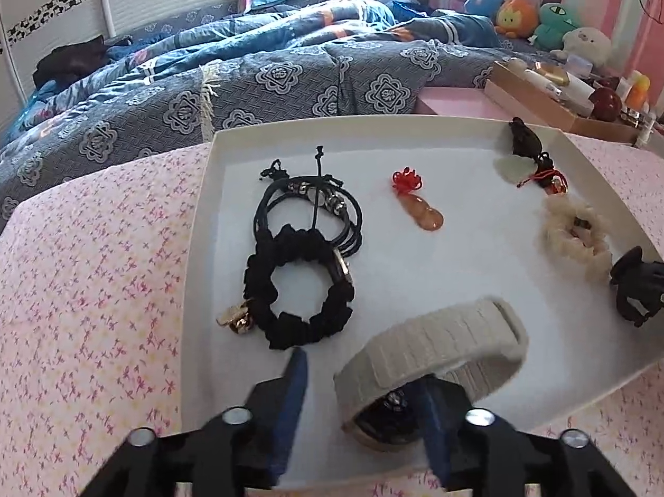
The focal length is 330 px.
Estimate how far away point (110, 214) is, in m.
0.21
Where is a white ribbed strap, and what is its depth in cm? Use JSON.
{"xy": [482, 335], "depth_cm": 9.7}
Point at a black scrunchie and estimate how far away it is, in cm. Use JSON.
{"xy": [284, 331], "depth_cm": 15.2}
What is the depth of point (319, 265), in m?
0.19
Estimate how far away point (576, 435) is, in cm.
6.3
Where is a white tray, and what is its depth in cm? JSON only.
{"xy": [408, 271], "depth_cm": 19.3}
